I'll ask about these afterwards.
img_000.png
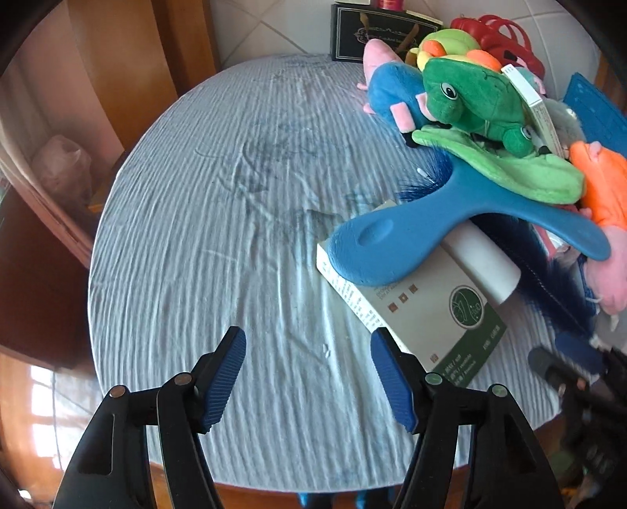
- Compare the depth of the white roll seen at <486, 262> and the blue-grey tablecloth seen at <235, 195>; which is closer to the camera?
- The white roll is nearer.
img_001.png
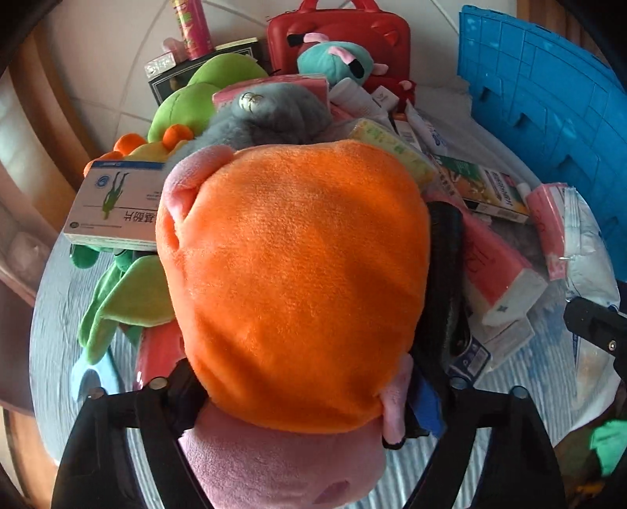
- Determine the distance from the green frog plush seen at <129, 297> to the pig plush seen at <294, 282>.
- Roughly 115 millimetres in a straight line.
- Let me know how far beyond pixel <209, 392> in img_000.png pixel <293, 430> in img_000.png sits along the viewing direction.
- That's about 70 millimetres.
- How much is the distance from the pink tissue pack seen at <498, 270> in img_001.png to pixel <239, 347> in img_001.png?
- Around 142 millimetres.
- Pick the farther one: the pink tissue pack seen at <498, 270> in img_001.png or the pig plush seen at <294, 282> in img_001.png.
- The pink tissue pack is the more distant one.
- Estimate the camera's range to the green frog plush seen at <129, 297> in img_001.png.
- I'd say 114 millimetres.
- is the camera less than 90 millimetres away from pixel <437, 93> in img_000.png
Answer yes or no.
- no
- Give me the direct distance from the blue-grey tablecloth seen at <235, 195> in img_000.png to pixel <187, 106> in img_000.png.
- Roughly 322 millimetres in a straight line.
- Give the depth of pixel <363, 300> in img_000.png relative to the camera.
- I'd estimate 148 millimetres.
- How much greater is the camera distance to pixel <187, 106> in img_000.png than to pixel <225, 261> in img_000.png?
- Approximately 157 millimetres.
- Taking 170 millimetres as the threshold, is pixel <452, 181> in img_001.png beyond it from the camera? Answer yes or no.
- yes
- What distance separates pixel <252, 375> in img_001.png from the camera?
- I'd say 66 millimetres.
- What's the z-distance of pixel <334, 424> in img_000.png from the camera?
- Close to 142 millimetres.
